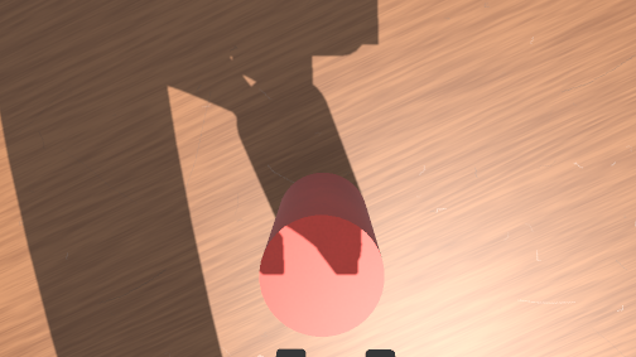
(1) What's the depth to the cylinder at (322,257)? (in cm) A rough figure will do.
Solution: The cylinder at (322,257) sits about 19 cm away.
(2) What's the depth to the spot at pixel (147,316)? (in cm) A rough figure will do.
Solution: The spot at pixel (147,316) sits about 28 cm away.
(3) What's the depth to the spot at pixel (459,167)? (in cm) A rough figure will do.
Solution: The spot at pixel (459,167) sits about 27 cm away.
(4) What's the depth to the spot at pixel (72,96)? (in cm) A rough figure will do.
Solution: The spot at pixel (72,96) sits about 27 cm away.
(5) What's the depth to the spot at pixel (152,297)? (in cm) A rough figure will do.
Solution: The spot at pixel (152,297) sits about 28 cm away.
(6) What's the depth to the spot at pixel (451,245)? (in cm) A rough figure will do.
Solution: The spot at pixel (451,245) sits about 27 cm away.
